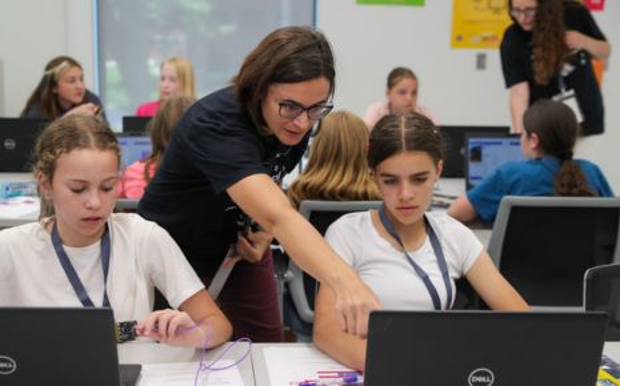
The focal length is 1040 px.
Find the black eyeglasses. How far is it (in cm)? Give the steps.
Location: (299, 109)
Edge pixels: (278, 111), (331, 109)
Apparent size = √((331 − 278)² + (111 − 109)²) = 53 px
Actual size ≈ 12.7 cm
Distance from the camera = focal length × actual size / apparent size = 1040 × 12.7 / 53 = 249.2 cm
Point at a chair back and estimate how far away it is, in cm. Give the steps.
Location: (322, 224)
Edge pixels: (296, 309), (336, 201)
Apparent size = √((336 − 296)² + (309 − 201)²) = 115 px
Actual size ≈ 36.5 cm
Distance from the camera = focal length × actual size / apparent size = 1040 × 36.5 / 115 = 330.1 cm
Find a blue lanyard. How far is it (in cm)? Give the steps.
Location: (419, 268)
Edge pixels: (384, 205), (451, 304)
Apparent size = √((451 − 384)² + (304 − 205)²) = 120 px
Actual size ≈ 31.5 cm
Distance from the camera = focal length × actual size / apparent size = 1040 × 31.5 / 120 = 273.0 cm
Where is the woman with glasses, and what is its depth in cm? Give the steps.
Location: (247, 184)
Edge pixels: (252, 338), (268, 35)
Apparent size = √((268 − 252)² + (338 − 35)²) = 303 px
Actual size ≈ 74.6 cm
Distance from the camera = focal length × actual size / apparent size = 1040 × 74.6 / 303 = 256.1 cm
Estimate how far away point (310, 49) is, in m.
2.475
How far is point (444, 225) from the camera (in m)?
2.810
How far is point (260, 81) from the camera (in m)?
2.488
